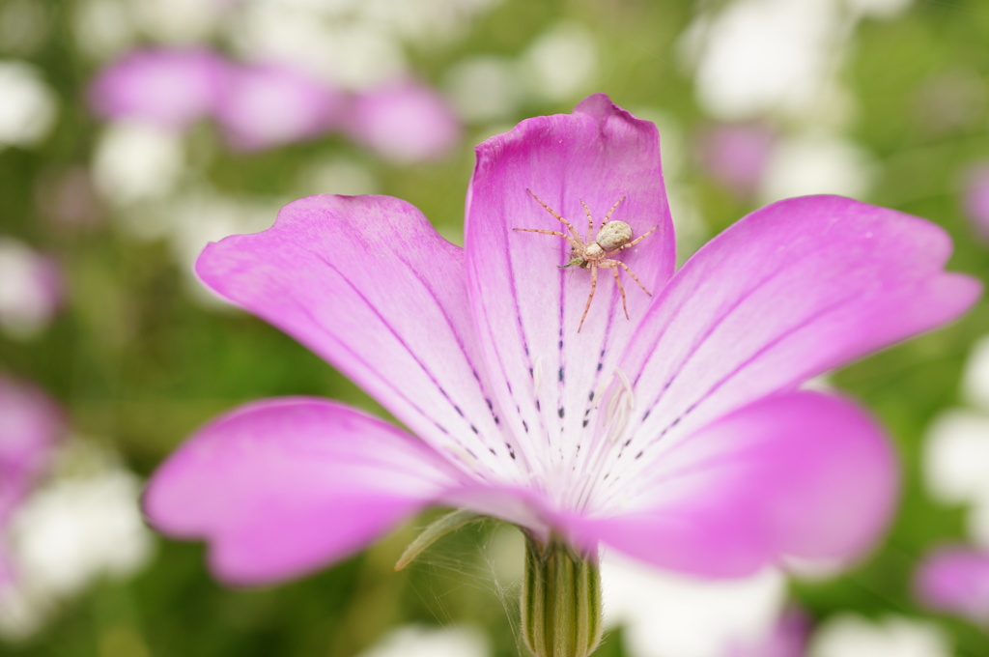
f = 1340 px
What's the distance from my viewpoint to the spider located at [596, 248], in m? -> 0.075 m.
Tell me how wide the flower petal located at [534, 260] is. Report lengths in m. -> 0.011 m.
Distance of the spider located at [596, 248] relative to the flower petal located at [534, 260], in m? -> 0.004 m.
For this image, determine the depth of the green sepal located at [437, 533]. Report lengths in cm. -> 7.0 cm.
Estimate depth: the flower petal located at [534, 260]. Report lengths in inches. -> 3.1 in.
